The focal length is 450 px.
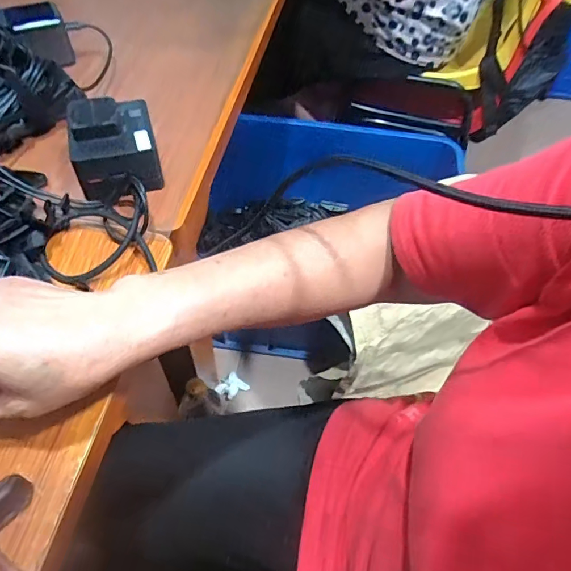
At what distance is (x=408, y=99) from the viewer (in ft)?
3.121

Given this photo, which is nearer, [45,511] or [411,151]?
[45,511]

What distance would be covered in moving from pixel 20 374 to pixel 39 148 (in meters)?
0.295

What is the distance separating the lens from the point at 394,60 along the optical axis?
2.953 ft

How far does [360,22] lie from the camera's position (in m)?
0.874

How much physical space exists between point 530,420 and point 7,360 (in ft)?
0.865

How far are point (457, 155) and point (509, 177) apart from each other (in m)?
0.821

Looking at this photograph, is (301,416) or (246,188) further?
(246,188)

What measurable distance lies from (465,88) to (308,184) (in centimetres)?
37.5

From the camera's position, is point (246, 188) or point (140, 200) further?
point (246, 188)

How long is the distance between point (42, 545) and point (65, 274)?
0.629ft

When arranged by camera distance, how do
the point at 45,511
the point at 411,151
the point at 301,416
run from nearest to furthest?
the point at 45,511 → the point at 301,416 → the point at 411,151

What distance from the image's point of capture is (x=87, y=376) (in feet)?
0.786

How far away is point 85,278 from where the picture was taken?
0.343 meters

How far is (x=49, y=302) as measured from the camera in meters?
0.245

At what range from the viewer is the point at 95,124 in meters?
0.375

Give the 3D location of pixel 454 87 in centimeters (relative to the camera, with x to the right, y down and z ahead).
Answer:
(34.2, -40.3, 93.6)

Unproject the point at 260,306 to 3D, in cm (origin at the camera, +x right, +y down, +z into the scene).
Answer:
(-1.7, 1.4, 30.0)

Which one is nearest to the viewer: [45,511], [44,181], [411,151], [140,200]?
[45,511]

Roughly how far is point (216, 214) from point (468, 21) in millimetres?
646

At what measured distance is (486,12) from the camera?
3.390 ft

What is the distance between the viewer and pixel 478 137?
1.008 meters

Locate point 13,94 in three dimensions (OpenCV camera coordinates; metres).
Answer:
(-0.250, -0.175, 0.407)
